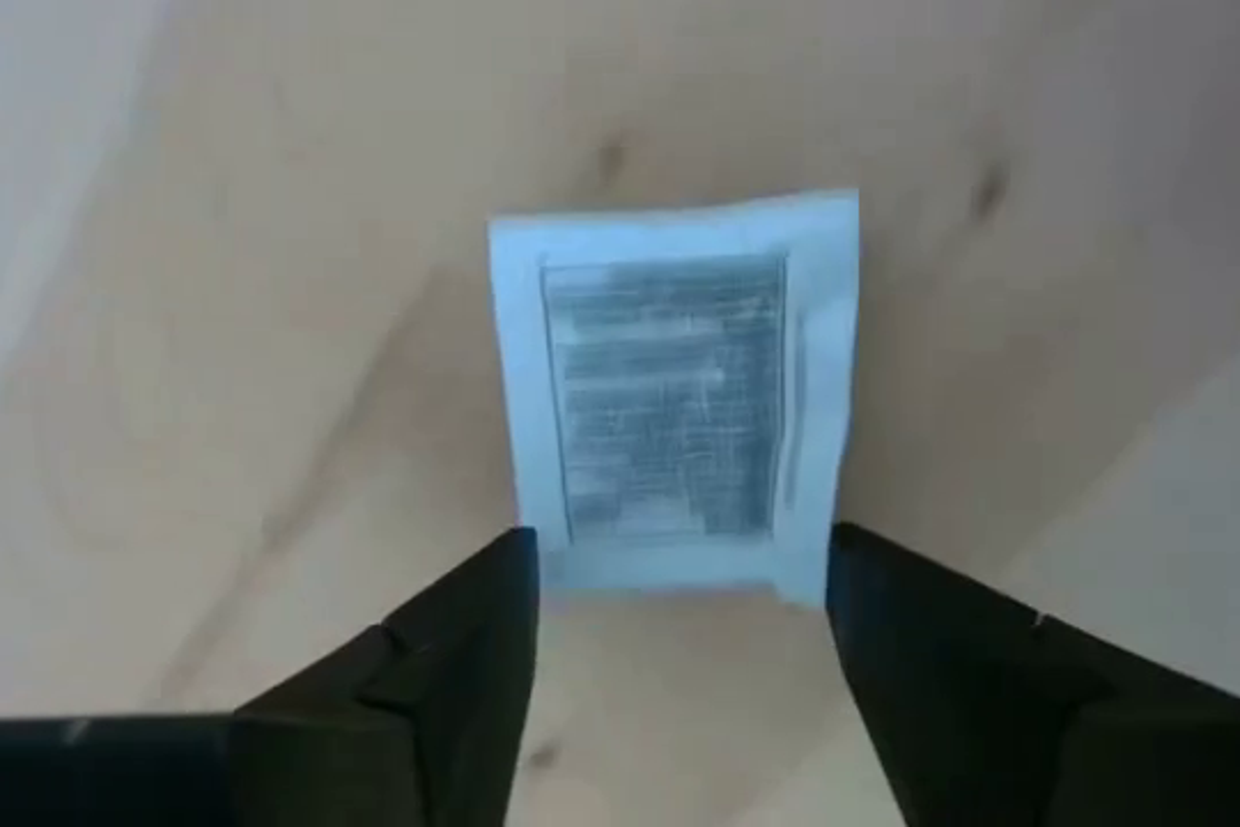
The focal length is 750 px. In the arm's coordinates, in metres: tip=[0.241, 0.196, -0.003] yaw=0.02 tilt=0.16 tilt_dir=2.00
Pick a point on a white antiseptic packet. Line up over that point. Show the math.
White antiseptic packet: at (676, 313)
Spot straight below the gripper: (676, 550)
Error right in the image ≈ 0.000 m
Error up in the image ≈ 0.035 m
Image right, in the arm's axes = (cos(yaw), sin(yaw)) = (cos(0.02), sin(0.02)) = (1.000, 0.020)
Image up, in the arm's axes = (-sin(yaw), cos(yaw)) = (-0.020, 1.000)
Move = error right * image right + error up * image up = 0.000 * (1.000, 0.020) + 0.035 * (-0.020, 1.000) = (-0.001, 0.035) m
Goal = tip + move = (0.241, 0.196) + (-0.001, 0.035) = (0.240, 0.231) m
Length of the move = sqrt((-0.001)^2 + 0.035^2) = 0.035 m
Already lined up (within 0.02 m)? 0.035 >= 0.02, so no
